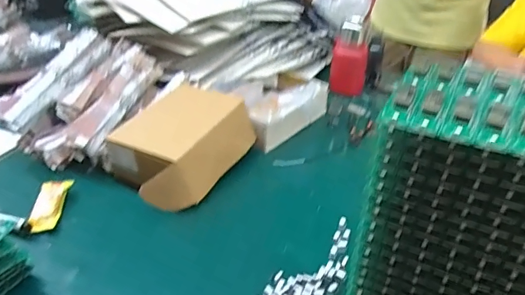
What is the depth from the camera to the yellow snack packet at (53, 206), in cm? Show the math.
Edges: (59, 180), (37, 233)
Real span across the view ~ 9.1 cm
Apparent span = sqrt((59 - 37)**2 + (233 - 180)**2) = 57 px
Focal length ~ 430 px
Depth = focal length * real span / apparent span = 430 * 9.1 / 57 = 68.6 cm
